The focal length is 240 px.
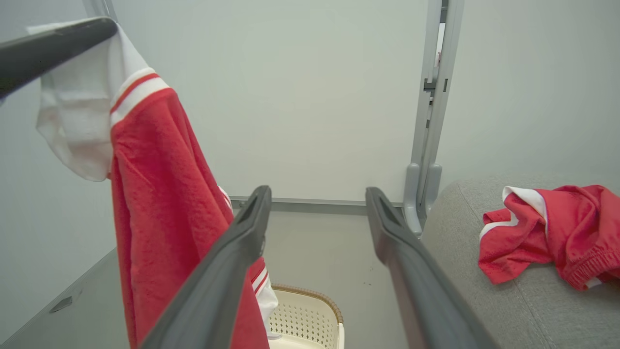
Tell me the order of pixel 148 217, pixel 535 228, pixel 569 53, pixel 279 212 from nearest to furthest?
pixel 148 217 < pixel 535 228 < pixel 569 53 < pixel 279 212

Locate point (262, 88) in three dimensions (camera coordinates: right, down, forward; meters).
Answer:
(-0.150, -0.273, 0.763)

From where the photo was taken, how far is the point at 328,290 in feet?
2.120

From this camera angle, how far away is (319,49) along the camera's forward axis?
2.240 ft

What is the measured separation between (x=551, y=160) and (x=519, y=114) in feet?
0.618

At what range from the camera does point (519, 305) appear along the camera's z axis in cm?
25.3

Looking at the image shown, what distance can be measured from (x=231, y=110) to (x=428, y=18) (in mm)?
643

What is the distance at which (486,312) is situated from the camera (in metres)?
0.281

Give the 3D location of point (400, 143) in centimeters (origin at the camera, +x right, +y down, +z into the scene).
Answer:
(29.2, -9.6, 76.0)

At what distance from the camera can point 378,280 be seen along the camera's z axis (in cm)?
66.1

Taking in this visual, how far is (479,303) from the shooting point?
29.6 centimetres

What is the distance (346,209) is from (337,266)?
0.292 metres

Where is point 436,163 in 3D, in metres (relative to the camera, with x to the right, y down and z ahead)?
(0.409, -0.035, 0.761)

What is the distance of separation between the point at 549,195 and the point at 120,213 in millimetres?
424

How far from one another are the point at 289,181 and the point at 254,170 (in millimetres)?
142

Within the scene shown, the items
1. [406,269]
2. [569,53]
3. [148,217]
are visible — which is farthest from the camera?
[569,53]

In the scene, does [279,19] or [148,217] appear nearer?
[148,217]

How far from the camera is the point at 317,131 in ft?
2.601

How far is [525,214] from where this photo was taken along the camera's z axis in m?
0.273

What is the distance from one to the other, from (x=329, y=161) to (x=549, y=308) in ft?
2.141

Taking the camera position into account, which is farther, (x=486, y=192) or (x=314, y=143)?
(x=314, y=143)

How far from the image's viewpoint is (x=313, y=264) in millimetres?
727

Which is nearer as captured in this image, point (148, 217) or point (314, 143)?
point (148, 217)
